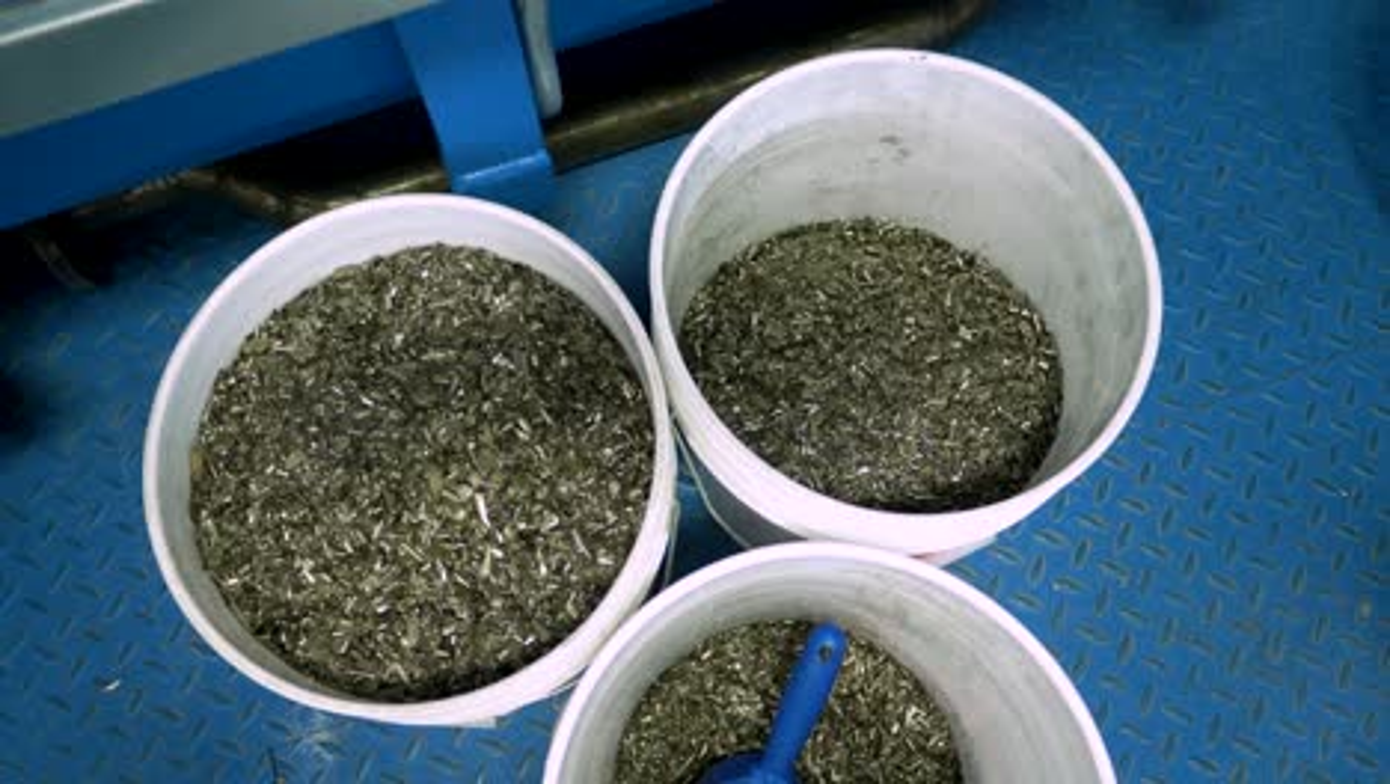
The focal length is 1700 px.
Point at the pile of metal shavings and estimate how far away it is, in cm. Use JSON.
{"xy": [423, 473], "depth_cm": 98.5}
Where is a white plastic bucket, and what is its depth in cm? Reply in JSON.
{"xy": [277, 292], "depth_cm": 100.5}
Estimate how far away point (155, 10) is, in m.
0.700
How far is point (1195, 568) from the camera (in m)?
1.149
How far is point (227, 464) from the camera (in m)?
0.987
